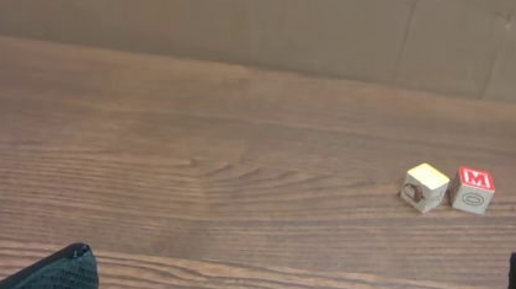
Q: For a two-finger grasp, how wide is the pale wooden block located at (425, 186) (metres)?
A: ~0.037 metres.
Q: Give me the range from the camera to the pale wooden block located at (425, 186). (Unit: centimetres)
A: ~36.3 centimetres.
